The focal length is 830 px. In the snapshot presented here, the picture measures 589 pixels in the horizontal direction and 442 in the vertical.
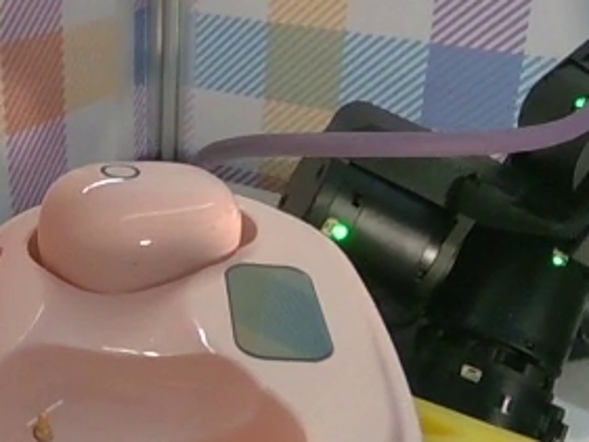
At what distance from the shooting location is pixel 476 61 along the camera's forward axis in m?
0.82

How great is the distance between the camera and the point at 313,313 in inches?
3.08

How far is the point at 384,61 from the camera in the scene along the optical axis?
85.6 centimetres

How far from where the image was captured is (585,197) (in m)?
0.32

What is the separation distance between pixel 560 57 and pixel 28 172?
511mm

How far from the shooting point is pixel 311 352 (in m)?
0.07

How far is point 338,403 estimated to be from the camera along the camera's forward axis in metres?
0.07

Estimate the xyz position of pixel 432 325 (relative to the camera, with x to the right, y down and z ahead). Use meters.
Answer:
(0.054, 0.041, 0.349)

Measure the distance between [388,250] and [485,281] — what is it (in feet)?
0.15

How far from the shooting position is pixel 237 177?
0.97 meters

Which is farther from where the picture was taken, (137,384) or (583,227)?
(583,227)

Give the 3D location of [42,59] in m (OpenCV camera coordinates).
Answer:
(-0.242, -0.155, 0.759)

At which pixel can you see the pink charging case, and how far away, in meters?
(151, 438), 0.066 meters

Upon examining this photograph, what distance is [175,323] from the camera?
73mm

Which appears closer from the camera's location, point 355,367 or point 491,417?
point 355,367

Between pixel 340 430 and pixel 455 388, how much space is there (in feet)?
0.90

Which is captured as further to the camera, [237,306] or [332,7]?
[332,7]

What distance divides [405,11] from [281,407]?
0.80 m
